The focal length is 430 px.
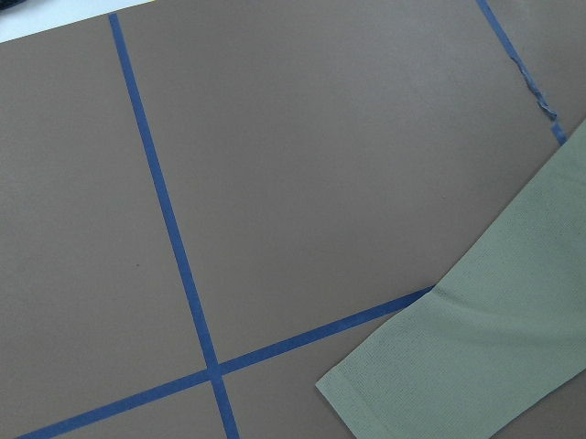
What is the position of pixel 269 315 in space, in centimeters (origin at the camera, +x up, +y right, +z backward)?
(-8.4, -2.1, -38.0)

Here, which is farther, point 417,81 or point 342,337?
point 417,81

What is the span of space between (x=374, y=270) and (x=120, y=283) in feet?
0.760

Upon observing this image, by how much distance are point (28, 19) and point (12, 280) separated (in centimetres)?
29.9

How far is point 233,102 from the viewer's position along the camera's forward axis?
1.435 ft

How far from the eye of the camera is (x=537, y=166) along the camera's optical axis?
42.6 cm

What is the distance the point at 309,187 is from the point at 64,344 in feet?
0.852

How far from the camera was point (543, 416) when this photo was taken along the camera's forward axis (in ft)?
1.187

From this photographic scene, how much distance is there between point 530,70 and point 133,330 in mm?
480

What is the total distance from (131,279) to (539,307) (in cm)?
37.1

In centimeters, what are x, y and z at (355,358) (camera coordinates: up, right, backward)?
(-11.9, 5.4, -36.9)

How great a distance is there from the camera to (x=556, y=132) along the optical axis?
1.436 feet

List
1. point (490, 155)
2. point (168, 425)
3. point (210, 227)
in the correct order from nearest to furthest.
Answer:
point (168, 425) < point (210, 227) < point (490, 155)

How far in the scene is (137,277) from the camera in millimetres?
386

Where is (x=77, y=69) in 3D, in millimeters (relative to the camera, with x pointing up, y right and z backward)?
(160, -226, -444)

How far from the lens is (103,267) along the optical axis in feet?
1.271

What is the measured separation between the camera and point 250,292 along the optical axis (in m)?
0.385

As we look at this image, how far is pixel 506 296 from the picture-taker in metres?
0.388

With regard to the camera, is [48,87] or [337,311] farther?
[48,87]

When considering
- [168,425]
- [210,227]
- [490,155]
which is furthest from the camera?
[490,155]

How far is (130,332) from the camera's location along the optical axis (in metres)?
0.372

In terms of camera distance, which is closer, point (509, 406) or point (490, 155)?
point (509, 406)

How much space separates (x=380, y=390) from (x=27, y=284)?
0.326m
